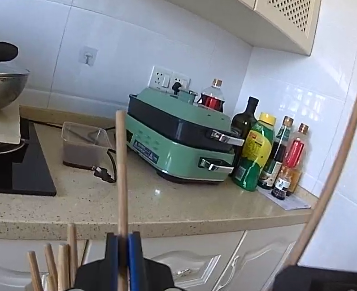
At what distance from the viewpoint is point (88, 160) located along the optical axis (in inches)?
22.52

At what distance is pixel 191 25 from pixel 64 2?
1.611 feet

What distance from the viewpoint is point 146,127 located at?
71.5 cm

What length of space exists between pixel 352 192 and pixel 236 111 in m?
0.657

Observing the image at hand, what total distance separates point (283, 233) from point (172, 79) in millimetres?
678

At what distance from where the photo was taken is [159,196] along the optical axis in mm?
572

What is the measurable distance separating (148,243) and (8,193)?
0.264 m

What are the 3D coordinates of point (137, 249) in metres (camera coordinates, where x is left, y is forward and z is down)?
(0.015, 0.100, 0.039)

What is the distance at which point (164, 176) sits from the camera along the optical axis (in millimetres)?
676

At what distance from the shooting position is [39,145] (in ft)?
1.966

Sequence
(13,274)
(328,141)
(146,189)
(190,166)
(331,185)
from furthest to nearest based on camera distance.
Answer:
(328,141)
(190,166)
(146,189)
(13,274)
(331,185)

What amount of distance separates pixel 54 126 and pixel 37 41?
0.927 feet

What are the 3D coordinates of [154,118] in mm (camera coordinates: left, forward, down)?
(59, 700, -68)

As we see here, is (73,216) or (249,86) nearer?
(73,216)

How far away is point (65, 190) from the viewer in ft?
1.492

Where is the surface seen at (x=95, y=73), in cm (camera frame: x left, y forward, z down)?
(27.4, 88.4, -24.7)

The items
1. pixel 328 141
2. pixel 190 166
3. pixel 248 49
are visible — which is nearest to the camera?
pixel 190 166

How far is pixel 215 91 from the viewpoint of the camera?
100.3cm

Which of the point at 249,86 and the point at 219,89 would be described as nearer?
the point at 219,89

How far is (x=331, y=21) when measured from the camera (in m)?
0.903

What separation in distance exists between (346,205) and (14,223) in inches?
37.26

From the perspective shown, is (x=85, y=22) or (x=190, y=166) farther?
(x=85, y=22)

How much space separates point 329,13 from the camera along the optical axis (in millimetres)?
905
